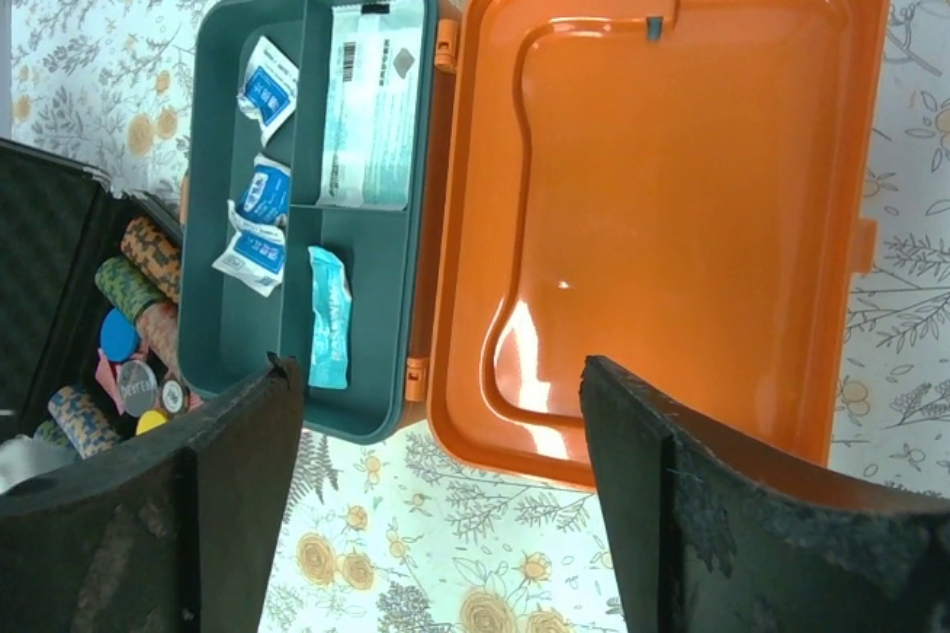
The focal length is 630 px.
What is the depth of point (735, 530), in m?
0.070
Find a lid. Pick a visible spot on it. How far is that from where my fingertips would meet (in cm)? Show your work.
Where the fingertips would meet: pixel (441, 369), depth ≈ 14.9 cm
Lid: pixel (658, 240), depth ≈ 26.8 cm
Forward = object depth − fingertip depth = 26.8 − 14.9 = 11.9 cm
Right of the fingertips ≈ 9.2 cm
Down from the fingertips ≈ -4.0 cm
Straight-line distance = √(forward² + right² + down²) = √(11.9² + 9.2² + (-4.0)²) = 15.6 cm
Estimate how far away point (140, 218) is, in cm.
53.0
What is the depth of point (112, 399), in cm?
59.0
